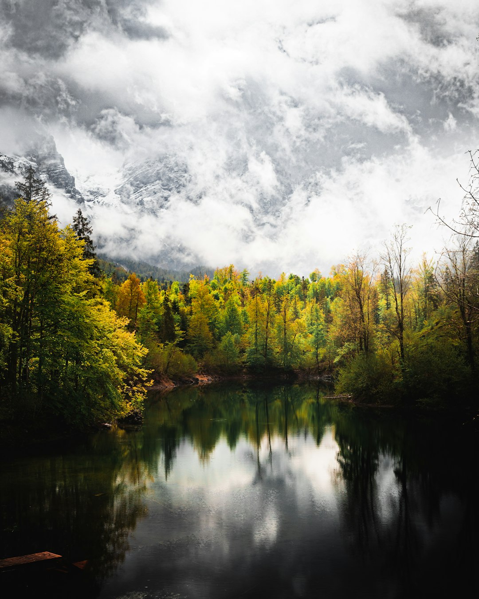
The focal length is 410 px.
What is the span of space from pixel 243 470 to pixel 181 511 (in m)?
6.25

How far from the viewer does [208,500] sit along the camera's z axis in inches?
628

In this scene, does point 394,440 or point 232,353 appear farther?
point 232,353

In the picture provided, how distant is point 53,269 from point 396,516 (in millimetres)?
21839

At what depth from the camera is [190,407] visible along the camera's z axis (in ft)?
139

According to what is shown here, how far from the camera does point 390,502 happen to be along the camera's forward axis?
51.8 ft

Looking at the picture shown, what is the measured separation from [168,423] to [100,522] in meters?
19.5

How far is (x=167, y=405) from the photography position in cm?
4359

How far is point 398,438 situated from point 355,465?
7.17 m

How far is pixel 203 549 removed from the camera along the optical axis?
11.9 m

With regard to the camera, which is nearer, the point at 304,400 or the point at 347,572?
the point at 347,572

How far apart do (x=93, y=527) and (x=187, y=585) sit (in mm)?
4607

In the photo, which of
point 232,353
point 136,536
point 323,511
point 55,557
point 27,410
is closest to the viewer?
point 55,557

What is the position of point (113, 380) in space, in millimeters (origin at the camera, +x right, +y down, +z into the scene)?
(-8572, 5518, 27922)

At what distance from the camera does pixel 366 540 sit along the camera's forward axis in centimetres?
1265

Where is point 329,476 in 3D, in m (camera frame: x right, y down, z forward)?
(4.25, 8.38, 19.38)

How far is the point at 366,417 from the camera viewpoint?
114 feet

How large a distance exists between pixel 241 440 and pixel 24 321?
1551 centimetres

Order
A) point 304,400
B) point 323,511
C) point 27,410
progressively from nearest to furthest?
1. point 323,511
2. point 27,410
3. point 304,400

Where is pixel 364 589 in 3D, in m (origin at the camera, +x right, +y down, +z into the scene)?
(3.06, 7.07, 10.01)

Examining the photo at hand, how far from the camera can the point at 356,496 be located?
16.6m

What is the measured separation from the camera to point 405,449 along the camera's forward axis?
24047 mm
